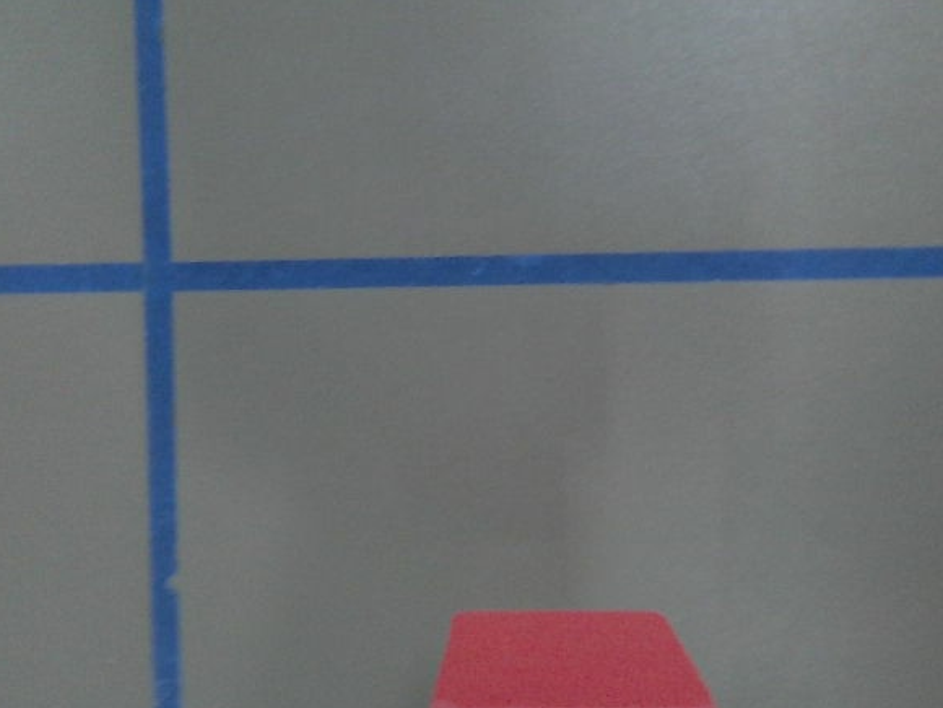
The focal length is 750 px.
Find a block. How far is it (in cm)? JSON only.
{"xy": [540, 687], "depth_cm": 13.6}
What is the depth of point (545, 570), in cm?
23.5
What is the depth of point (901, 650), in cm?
22.8
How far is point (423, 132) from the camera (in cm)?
23.9
